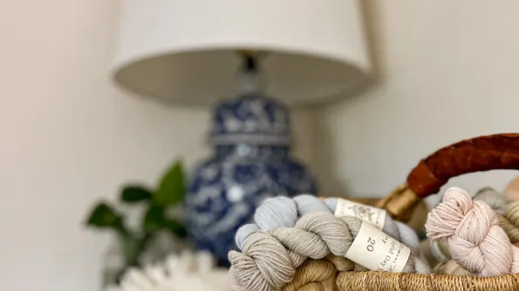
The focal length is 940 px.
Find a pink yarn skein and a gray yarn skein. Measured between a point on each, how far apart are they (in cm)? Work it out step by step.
Pink yarn skein: pixel (475, 235), depth ≈ 67.8 cm
Gray yarn skein: pixel (294, 249), depth ≈ 69.6 cm
Gap in the image plane ≈ 13.2 cm
Depth gap = 69.6 − 67.8 = 1.8 cm
Straight-line distance = √(gap in the image plane² + depth gap²) = √(13.2² + 1.8²) = 13.3 cm
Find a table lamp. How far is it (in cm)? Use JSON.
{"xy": [237, 19], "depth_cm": 110.0}
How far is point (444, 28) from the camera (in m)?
1.170
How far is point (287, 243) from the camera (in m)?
0.695
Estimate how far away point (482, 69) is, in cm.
109.3
